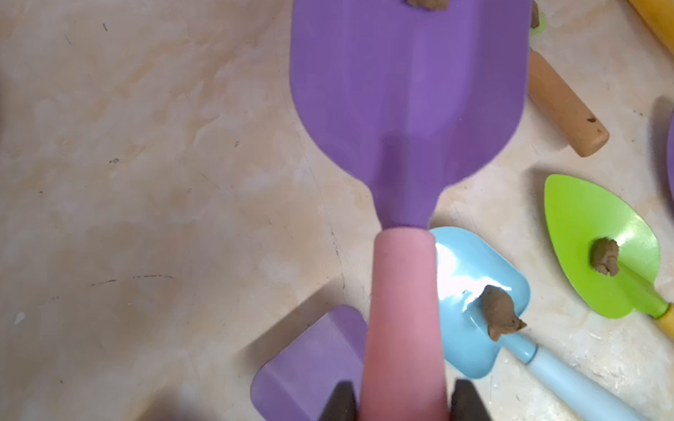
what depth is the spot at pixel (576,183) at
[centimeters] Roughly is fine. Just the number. 23
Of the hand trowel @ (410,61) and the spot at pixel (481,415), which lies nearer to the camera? spot at pixel (481,415)
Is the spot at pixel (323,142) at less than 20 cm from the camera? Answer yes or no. yes
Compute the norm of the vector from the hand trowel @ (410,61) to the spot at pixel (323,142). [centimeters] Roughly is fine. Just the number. 4
